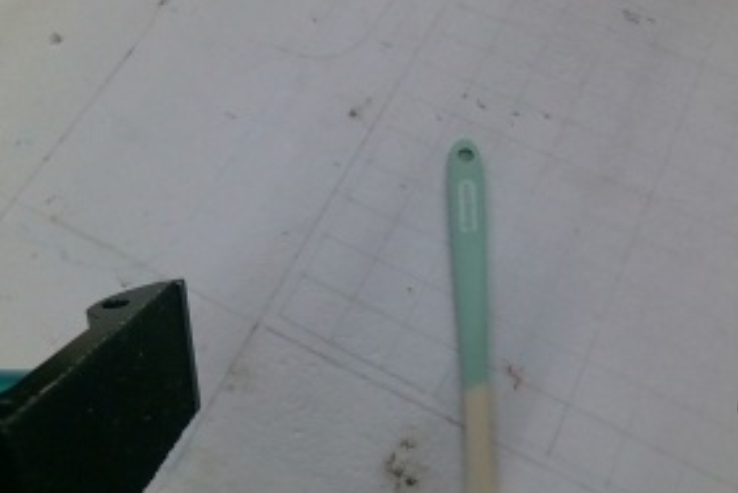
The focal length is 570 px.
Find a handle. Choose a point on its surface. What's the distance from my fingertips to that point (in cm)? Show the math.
Where the fingertips would meet: pixel (460, 309), depth ≈ 11.4 cm
Handle: pixel (462, 164), depth ≈ 25.6 cm
Ahead = object depth - fingertip depth = 25.6 - 11.4 = 14.2 cm
Right of the fingertips ≈ 1.3 cm
Down from the fingertips ≈ -5.5 cm
Distance = √(ahead² + right² + down²) = √(14.2² + 1.3² + (-5.5)²) = 15.3 cm
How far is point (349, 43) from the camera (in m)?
0.278
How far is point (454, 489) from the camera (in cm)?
21.4
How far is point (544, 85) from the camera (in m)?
0.269
